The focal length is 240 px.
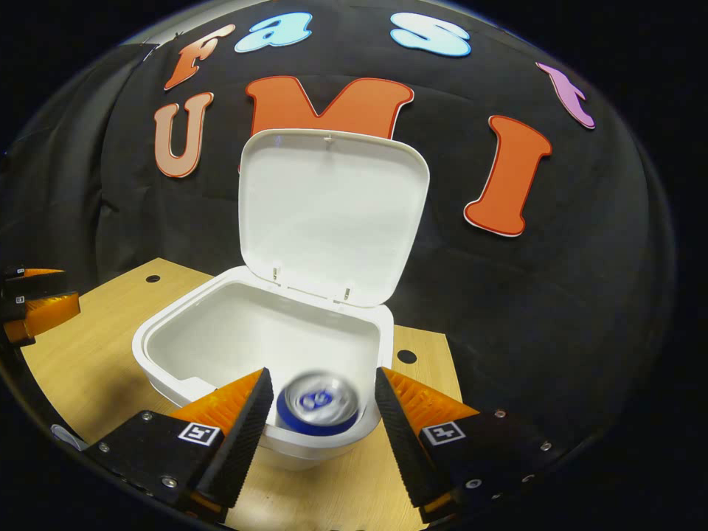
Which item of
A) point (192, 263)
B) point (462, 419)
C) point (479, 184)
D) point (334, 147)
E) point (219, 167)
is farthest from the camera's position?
point (192, 263)

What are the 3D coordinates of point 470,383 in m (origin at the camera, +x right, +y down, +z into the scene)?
(0.420, 0.447, 0.644)

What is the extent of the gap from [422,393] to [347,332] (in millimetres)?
170

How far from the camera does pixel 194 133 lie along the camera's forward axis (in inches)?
16.72

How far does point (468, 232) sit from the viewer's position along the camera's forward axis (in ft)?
1.536

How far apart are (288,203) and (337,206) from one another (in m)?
0.054

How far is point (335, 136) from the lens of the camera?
196 millimetres

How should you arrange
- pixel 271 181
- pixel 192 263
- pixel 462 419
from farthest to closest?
pixel 192 263, pixel 271 181, pixel 462 419

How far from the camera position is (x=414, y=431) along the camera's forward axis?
0.242 ft

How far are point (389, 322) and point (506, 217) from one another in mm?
394

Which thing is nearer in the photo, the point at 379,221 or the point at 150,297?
the point at 379,221

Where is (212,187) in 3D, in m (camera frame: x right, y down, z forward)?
(-0.366, -0.240, 0.511)

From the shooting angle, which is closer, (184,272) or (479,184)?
(479,184)

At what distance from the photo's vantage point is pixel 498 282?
20.15 inches

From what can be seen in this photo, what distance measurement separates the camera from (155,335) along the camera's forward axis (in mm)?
143

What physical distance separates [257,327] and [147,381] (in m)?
0.316

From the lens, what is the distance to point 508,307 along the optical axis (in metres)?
0.538

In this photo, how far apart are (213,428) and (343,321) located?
21.1cm

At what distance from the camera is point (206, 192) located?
0.523m

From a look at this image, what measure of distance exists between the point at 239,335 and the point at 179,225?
0.581 meters

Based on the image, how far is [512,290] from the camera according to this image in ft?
1.682

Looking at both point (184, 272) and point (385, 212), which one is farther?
point (184, 272)

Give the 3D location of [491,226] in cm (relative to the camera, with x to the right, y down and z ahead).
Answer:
(30.5, -9.6, 44.8)
